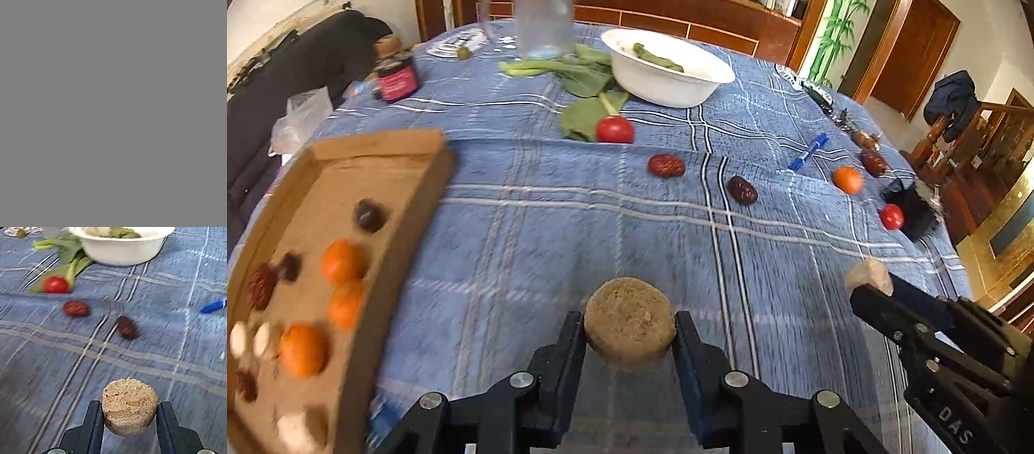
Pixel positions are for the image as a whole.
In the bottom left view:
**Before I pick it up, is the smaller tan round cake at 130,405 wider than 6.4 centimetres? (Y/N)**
N

